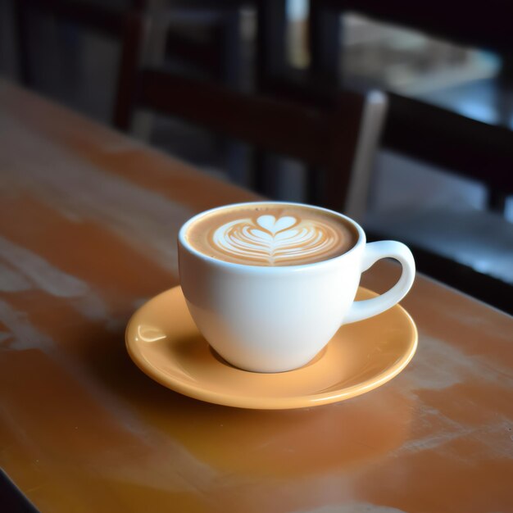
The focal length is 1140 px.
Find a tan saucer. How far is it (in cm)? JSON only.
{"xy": [238, 388], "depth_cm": 56.7}
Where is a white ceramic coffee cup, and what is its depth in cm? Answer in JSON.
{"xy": [283, 298], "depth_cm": 56.0}
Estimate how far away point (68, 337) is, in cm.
64.6
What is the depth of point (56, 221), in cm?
81.9
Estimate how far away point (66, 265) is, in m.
0.74
